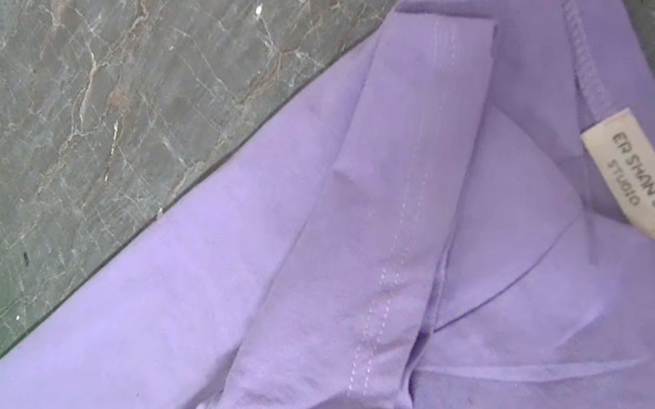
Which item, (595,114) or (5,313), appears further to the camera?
(5,313)

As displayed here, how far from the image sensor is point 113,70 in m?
0.29

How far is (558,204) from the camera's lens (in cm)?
16.0

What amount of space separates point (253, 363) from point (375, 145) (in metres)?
0.09

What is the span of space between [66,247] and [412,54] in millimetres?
241

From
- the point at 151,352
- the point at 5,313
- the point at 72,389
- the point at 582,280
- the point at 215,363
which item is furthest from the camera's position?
the point at 5,313

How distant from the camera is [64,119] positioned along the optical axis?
0.32 meters

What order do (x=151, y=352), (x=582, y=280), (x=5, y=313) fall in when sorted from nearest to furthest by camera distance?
(x=582, y=280)
(x=151, y=352)
(x=5, y=313)

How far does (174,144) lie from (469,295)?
0.17 meters

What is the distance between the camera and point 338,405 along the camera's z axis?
178mm

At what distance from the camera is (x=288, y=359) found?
18.7 centimetres

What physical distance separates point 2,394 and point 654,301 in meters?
0.37

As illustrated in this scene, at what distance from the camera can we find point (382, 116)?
7.56 inches

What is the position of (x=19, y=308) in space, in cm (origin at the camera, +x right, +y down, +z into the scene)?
(-20.5, 6.6, 33.1)

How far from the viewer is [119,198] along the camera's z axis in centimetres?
28.5

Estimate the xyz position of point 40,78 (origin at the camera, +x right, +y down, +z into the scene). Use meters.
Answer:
(-0.184, -0.074, 0.331)

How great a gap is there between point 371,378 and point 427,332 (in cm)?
2.6

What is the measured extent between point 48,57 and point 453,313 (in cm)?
29.8

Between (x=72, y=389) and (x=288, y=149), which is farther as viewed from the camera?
(x=72, y=389)

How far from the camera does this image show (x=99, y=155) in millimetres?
297

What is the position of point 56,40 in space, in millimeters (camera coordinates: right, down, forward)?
(-169, -95, 324)

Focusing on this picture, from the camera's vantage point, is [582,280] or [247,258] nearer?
[582,280]

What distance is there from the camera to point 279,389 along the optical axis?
0.608 ft
